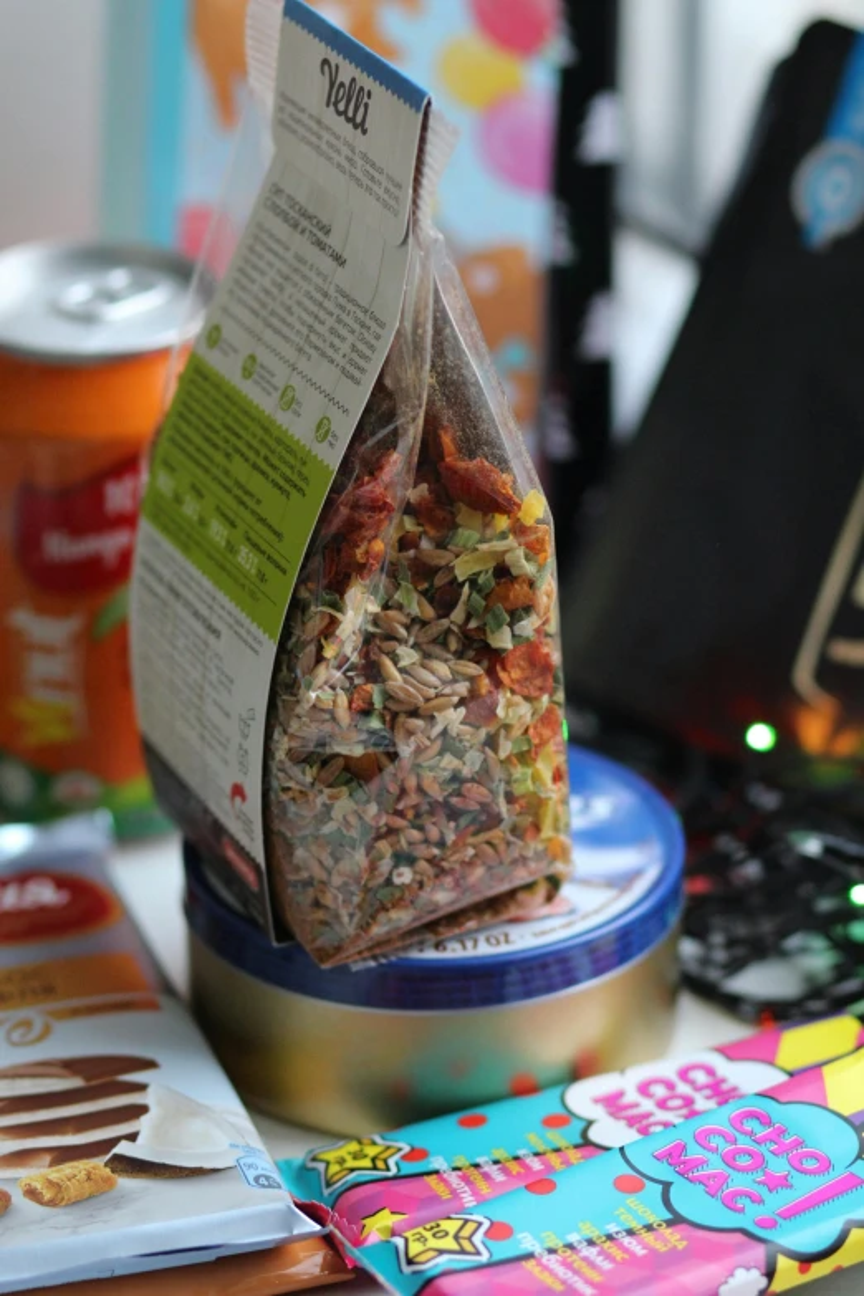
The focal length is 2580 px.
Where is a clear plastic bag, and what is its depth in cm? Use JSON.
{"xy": [419, 662], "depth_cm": 57.4}
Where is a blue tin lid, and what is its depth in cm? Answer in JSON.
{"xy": [508, 950], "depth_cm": 60.7}
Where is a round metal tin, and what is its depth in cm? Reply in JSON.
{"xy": [460, 982], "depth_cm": 60.2}
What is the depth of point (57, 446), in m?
0.688
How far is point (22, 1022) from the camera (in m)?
0.625
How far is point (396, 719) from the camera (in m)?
0.574
